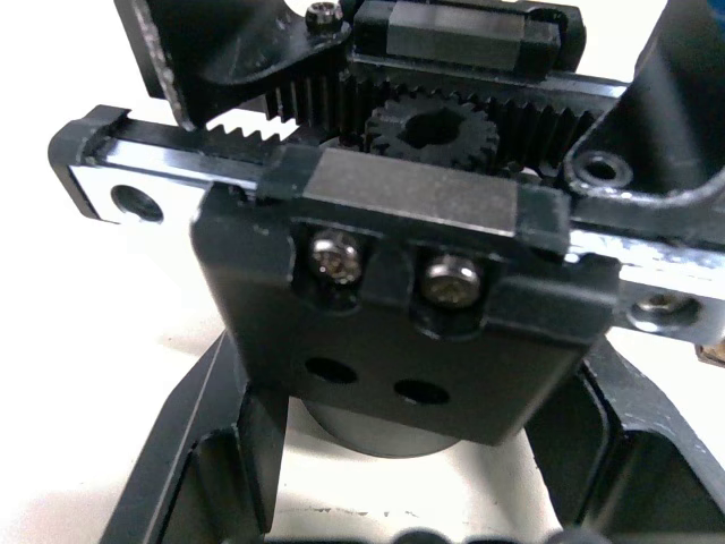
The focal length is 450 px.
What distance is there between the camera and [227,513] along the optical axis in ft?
0.204

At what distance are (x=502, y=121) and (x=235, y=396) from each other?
0.176ft

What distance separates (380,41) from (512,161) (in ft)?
0.085

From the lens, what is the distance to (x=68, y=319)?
0.106 meters

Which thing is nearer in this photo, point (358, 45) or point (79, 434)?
point (358, 45)

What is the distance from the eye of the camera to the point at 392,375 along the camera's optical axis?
4.9cm

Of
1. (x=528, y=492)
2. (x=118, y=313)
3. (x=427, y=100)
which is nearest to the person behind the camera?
(x=427, y=100)

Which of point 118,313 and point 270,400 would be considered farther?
point 118,313

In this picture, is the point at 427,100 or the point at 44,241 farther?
the point at 44,241

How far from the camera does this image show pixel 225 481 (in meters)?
0.061

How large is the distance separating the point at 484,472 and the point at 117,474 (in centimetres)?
7.1

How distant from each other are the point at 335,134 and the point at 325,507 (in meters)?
0.067

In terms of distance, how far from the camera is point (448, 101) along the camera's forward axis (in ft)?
0.197

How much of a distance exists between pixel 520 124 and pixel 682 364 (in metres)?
0.078

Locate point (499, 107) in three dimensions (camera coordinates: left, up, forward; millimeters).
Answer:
(-18, 22, 61)

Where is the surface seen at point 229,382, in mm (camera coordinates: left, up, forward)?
(20, -16, 65)

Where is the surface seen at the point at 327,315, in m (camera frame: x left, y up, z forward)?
(0.004, -0.005, 0.046)

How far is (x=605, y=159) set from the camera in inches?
1.93

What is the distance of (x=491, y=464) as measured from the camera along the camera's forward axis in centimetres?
8.8

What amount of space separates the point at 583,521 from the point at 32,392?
4.26 inches

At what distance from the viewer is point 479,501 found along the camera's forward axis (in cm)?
8.4

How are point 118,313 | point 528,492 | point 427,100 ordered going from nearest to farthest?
point 427,100 → point 528,492 → point 118,313

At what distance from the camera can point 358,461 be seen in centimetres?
8.8
